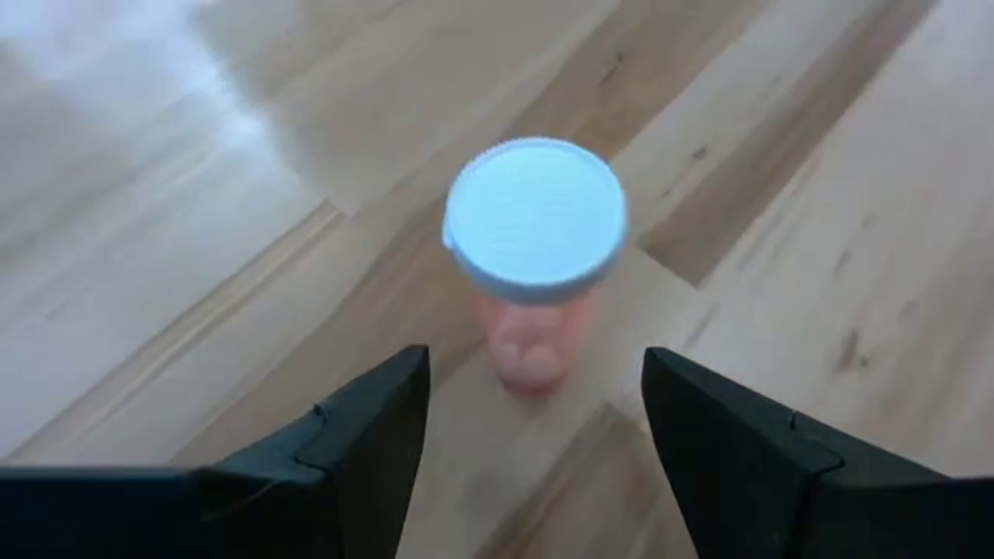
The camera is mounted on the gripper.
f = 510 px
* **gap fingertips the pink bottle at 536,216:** 4.6 centimetres
